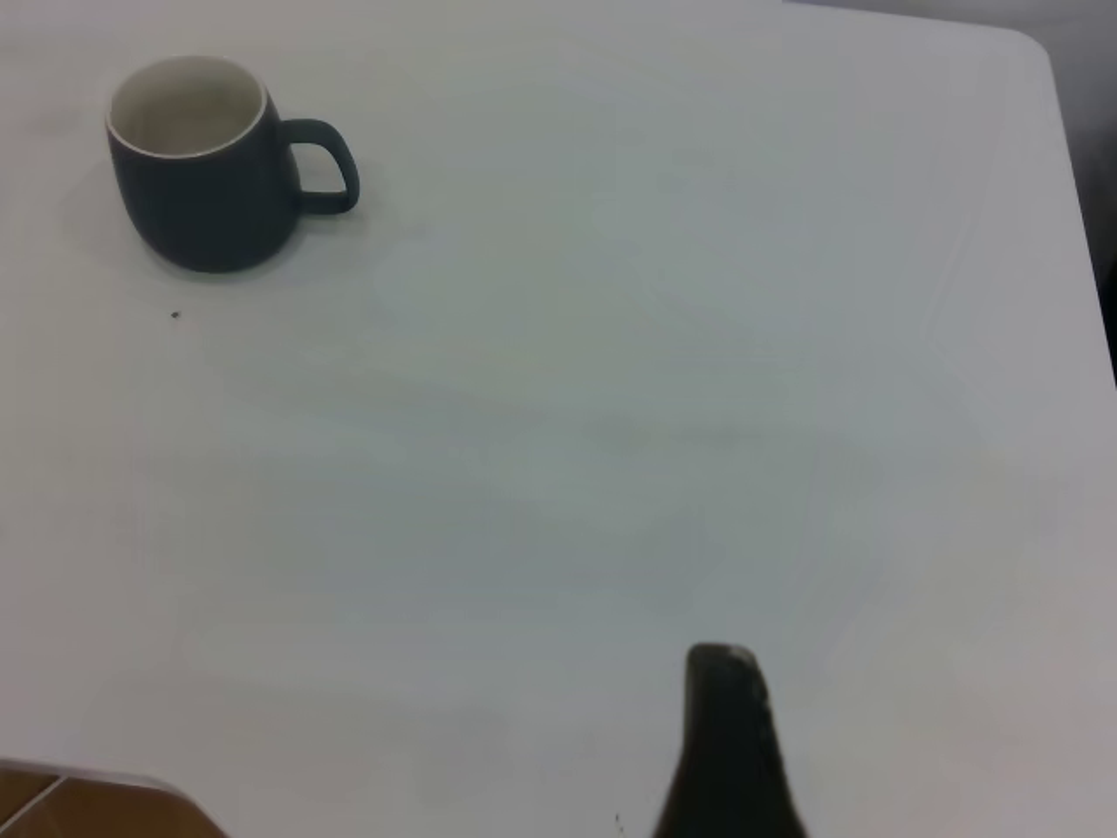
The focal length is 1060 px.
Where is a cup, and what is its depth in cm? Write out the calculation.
Pixel: (212, 164)
Opposite edges: (177, 59), (275, 254)
Apparent size = sqrt((275 - 177)^2 + (254 - 59)^2) = 218 px
Actual size: about 11.2 cm
Distance from the camera = focal length * actual size / apparent size = 1060 * 11.2 / 218 = 54.5 cm
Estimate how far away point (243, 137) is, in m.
0.54
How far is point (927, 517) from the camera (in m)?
0.54
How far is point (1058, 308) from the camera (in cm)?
61.4
